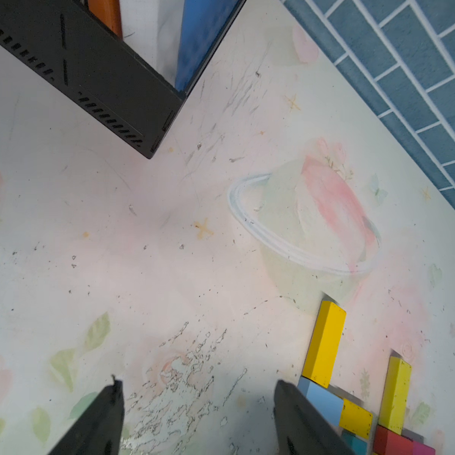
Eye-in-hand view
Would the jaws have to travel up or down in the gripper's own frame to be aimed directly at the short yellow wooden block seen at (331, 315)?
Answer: down
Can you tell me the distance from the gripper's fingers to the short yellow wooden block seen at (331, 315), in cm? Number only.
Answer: 27.2
